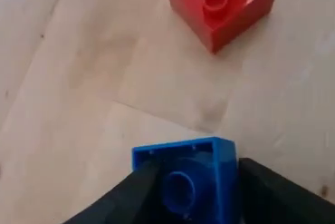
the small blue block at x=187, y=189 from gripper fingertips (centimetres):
2.0
